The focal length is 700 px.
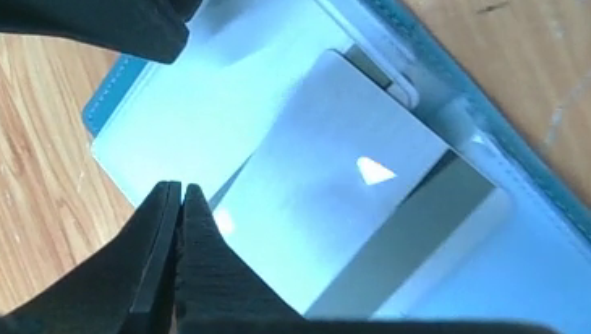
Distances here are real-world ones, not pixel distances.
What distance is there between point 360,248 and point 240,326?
146mm

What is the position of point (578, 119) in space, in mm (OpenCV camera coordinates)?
(59, -10, 155)

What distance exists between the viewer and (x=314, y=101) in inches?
6.74

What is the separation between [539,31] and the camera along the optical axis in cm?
15.4

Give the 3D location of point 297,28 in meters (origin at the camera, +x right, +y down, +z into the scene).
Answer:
(0.000, -0.034, 0.169)

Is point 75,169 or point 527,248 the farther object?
point 75,169

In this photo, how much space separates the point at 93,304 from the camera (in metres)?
0.081

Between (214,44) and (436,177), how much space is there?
0.212 ft

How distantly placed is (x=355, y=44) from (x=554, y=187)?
0.172 ft

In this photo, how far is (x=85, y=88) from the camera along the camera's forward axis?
229mm

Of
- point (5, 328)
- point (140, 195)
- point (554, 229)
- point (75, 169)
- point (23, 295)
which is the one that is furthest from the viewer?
point (23, 295)

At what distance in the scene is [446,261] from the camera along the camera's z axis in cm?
16.8

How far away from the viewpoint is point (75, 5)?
149 millimetres

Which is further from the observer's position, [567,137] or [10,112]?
[10,112]

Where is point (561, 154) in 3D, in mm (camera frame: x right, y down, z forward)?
(57, -3, 159)

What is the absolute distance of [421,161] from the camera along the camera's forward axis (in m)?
0.164

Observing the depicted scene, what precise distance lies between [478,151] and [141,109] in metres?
0.094

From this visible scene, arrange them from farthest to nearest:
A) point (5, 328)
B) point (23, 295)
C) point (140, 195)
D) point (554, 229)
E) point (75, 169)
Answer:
point (23, 295) > point (75, 169) > point (140, 195) > point (554, 229) > point (5, 328)

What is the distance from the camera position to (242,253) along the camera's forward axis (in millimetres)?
194

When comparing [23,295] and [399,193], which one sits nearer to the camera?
[399,193]

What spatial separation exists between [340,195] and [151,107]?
60 mm

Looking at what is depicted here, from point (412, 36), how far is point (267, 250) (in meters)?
0.068

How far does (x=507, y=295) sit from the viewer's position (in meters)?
0.163
